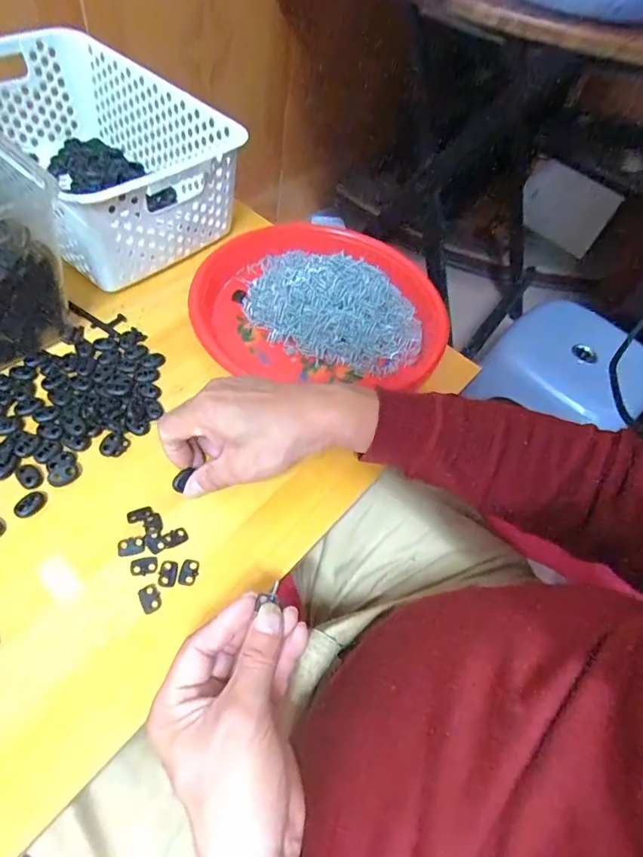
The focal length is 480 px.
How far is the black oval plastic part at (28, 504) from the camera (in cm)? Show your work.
Edge pixels: (16, 516), (45, 493)
Physical size: about 2.7 cm
Size in pixels = sqrt((45 - 16)^2 + (516 - 493)^2) = 37 px
Distance = focal length * physical size / size in pixels = 480 * 2.7 / 37 = 35.0 cm
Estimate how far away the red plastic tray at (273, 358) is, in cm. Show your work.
Edge pixels: (187, 304), (450, 324)
Physical size: about 27.9 cm
Size in pixels = sqrt((450 - 187)^2 + (324 - 304)^2) = 264 px
Distance = focal length * physical size / size in pixels = 480 * 27.9 / 264 = 50.7 cm
